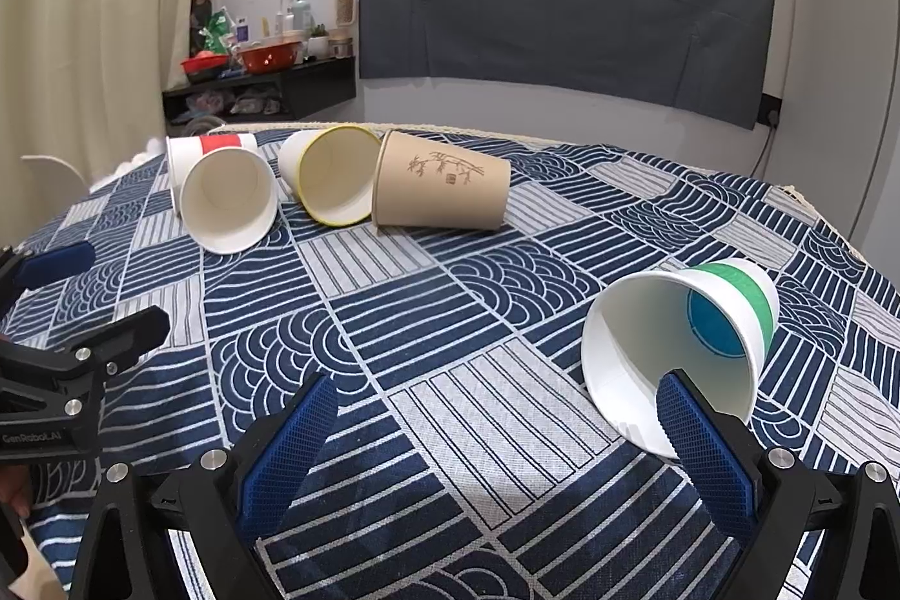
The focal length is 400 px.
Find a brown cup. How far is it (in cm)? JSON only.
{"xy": [427, 182], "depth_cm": 24.3}
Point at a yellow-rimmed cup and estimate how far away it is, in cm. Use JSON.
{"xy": [326, 167], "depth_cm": 25.9}
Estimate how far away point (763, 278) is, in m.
0.158
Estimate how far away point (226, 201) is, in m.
0.238
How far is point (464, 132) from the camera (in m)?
0.508
